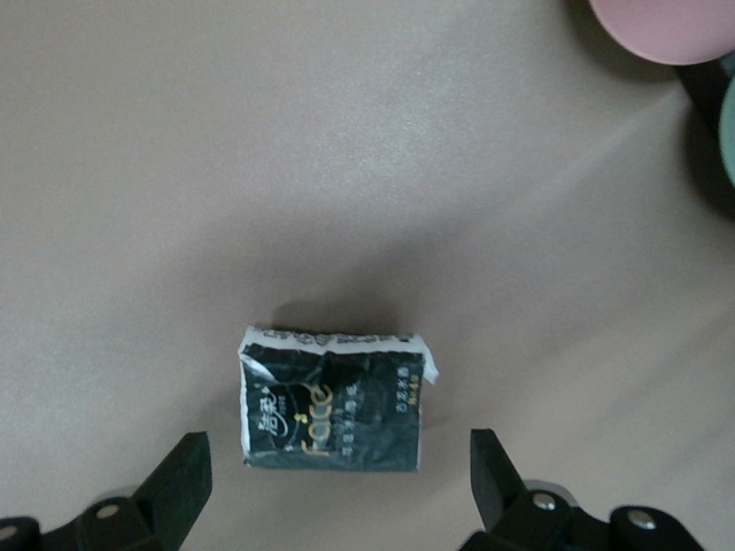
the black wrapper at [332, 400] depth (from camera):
7.0 inches.
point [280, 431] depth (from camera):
7.1 inches.
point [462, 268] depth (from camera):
7.6 inches.
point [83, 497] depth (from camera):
8.0 inches.
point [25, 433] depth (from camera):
7.8 inches.
